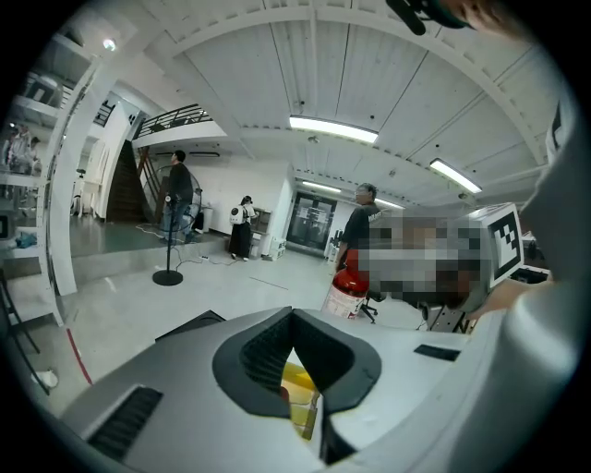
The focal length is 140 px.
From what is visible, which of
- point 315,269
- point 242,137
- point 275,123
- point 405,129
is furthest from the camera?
point 315,269

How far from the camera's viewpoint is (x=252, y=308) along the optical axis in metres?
1.609

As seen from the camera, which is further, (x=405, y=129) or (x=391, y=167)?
(x=391, y=167)

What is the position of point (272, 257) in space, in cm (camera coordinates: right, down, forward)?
(-66.3, 63.1, 396.3)

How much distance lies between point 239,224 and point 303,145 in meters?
2.275

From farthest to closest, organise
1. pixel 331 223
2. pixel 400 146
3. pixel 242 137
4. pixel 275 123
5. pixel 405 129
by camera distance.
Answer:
pixel 331 223 → pixel 242 137 → pixel 275 123 → pixel 400 146 → pixel 405 129

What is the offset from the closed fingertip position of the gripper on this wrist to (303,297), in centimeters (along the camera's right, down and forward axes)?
(11.8, 99.4, 210.5)

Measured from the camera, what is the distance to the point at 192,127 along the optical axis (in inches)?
100.31

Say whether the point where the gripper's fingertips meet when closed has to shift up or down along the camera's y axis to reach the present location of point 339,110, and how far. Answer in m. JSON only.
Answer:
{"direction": "up", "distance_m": 1.865}

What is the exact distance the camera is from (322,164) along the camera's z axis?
3.491 m

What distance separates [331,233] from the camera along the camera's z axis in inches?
220.78

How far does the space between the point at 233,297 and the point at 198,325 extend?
1605mm

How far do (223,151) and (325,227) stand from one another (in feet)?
15.103

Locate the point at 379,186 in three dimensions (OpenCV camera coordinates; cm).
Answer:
(255.6, -151.9, 378.4)

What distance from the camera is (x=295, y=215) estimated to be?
571.4 cm

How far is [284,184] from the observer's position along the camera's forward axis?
3.762 metres

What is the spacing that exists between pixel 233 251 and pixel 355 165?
3632 mm

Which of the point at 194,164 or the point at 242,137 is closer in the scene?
the point at 242,137

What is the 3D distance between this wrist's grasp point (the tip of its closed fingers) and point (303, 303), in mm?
2179

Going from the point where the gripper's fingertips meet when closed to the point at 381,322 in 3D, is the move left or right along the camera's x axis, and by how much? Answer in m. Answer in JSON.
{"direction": "right", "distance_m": 1.305}

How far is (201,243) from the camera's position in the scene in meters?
2.567

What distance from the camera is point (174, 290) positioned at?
132.1cm

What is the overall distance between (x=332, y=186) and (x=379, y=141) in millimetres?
2391

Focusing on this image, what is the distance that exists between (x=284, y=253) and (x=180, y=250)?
345.6cm

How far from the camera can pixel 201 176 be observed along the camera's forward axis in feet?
12.622

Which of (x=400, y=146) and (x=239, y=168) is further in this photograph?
(x=239, y=168)

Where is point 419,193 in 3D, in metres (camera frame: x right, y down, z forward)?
(3.657, -1.242, 3.226)
